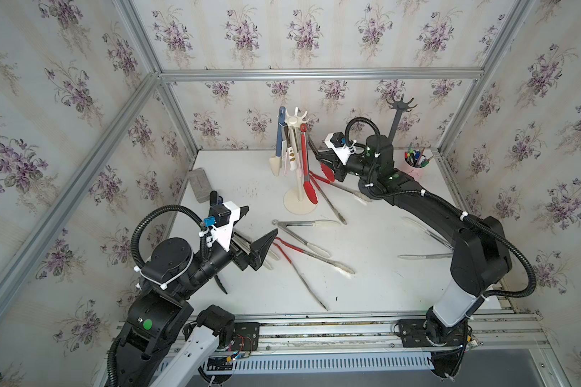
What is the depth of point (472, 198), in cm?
108.1
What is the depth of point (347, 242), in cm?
93.8
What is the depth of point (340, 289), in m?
0.834
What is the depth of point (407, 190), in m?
0.602
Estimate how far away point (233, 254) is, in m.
0.499
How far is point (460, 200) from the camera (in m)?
1.089
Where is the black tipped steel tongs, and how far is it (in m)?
(217, 279), 0.826 m
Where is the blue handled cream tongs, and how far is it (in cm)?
(274, 163), 86.7 cm
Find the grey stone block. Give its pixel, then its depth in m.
(202, 188), 1.051 m
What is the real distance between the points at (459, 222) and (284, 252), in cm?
58.3
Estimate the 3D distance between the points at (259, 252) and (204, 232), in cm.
11.3
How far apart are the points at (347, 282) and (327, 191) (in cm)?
36.8
